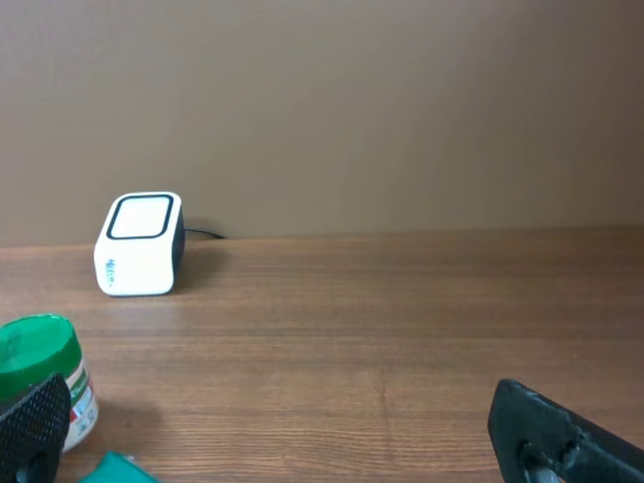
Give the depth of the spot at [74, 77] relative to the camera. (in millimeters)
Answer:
528
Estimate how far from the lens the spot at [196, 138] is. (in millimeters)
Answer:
575
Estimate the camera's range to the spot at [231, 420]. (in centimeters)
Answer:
32.8
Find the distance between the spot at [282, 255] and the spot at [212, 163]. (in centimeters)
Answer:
16.1
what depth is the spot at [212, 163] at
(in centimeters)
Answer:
59.1
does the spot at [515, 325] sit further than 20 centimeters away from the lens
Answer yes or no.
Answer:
Yes
